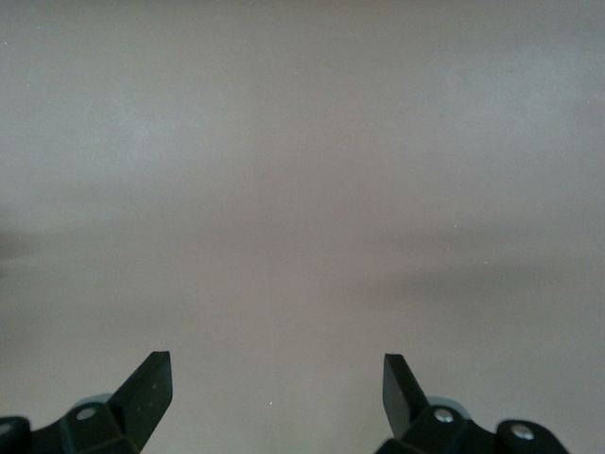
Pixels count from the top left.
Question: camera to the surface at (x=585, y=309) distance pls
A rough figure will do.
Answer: 591 mm.

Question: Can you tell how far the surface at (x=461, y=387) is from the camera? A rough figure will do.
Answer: 612 mm.

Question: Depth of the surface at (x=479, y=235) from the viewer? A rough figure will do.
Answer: 570 mm.

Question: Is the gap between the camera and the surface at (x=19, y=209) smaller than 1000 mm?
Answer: Yes.

